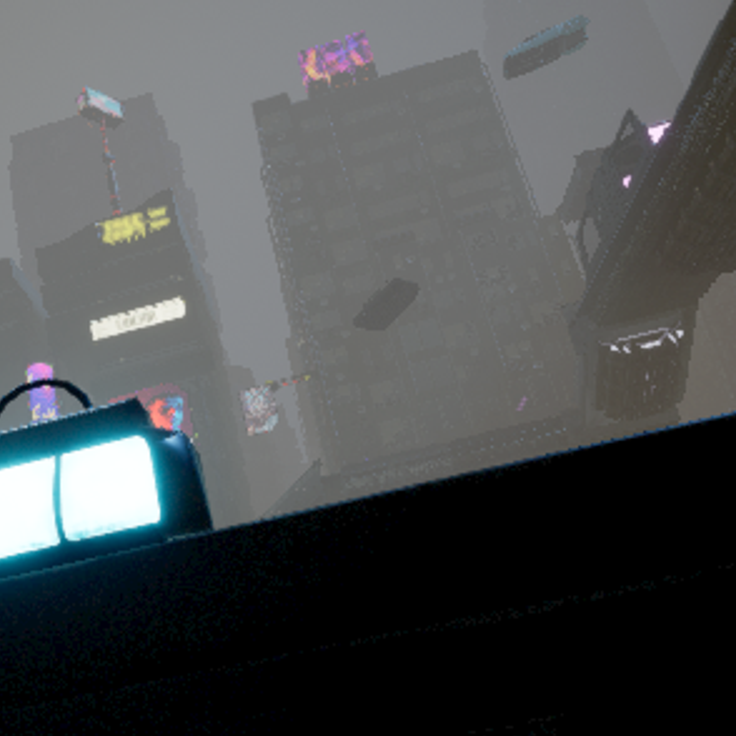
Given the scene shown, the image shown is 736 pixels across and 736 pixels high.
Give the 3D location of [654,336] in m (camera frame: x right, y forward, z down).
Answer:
(13.08, 42.47, -1.05)

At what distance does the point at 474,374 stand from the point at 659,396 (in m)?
17.8

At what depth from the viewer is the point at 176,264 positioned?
63349 millimetres

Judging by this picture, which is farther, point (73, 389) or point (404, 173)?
point (404, 173)

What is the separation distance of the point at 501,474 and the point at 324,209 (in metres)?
65.1

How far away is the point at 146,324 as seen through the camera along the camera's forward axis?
200ft

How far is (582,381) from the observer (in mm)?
45205

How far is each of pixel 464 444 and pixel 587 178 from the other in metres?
17.5

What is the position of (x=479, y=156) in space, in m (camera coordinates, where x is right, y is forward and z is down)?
(7.63, 67.35, -15.37)

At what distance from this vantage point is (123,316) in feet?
200

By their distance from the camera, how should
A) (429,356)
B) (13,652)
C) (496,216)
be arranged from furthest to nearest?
(496,216)
(429,356)
(13,652)

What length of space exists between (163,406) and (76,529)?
56.4 meters

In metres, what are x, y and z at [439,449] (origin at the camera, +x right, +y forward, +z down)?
(3.72, 46.29, 4.74)

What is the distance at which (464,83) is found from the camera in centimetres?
7145

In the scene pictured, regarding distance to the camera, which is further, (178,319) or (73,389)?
(178,319)

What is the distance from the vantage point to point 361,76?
238ft

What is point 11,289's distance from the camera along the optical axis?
64293 mm

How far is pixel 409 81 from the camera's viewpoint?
70468 mm

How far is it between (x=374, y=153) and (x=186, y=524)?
67.8 meters

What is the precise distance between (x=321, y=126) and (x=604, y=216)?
36951 millimetres

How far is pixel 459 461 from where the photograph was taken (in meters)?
46.3

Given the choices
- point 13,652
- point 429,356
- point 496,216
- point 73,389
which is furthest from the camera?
point 496,216
